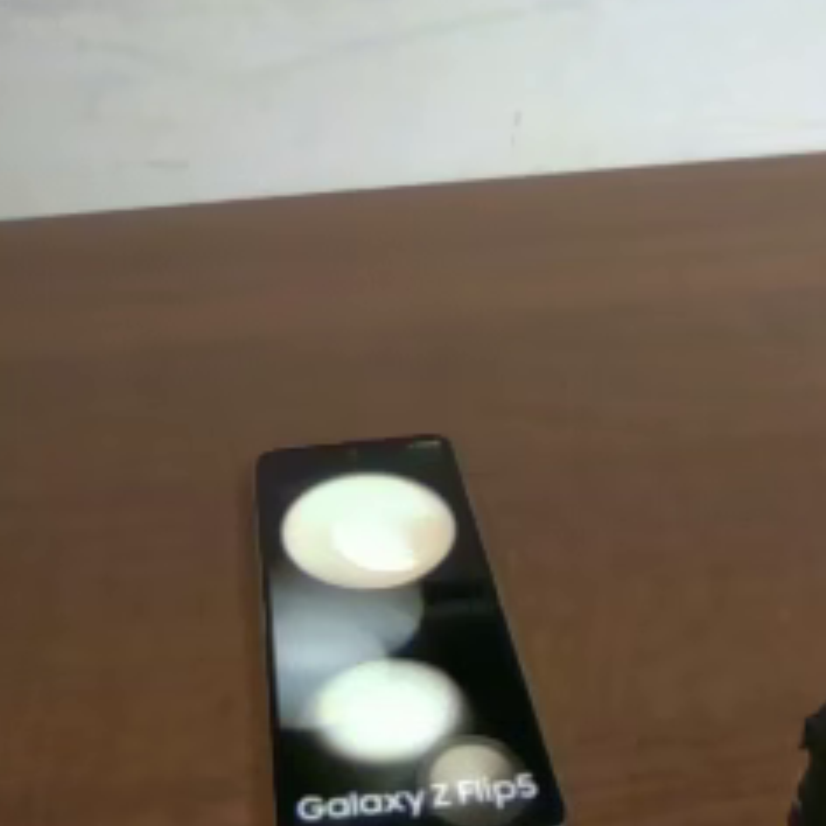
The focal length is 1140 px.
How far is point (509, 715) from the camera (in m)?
0.302
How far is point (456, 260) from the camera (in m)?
0.549
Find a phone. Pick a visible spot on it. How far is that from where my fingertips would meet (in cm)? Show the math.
Where the fingertips would meet: at (290, 744), depth ≈ 9.5 cm
Phone: at (414, 778), depth ≈ 28.7 cm
Forward = object depth - fingertip depth = 28.7 - 9.5 = 19.2 cm
Right of the fingertips ≈ 3.0 cm
Down from the fingertips ≈ 7.7 cm
Straight-line distance = sqrt(forward^2 + right^2 + down^2) = sqrt(19.2^2 + 3.0^2 + 7.7^2) = 20.9 cm
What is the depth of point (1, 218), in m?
0.630
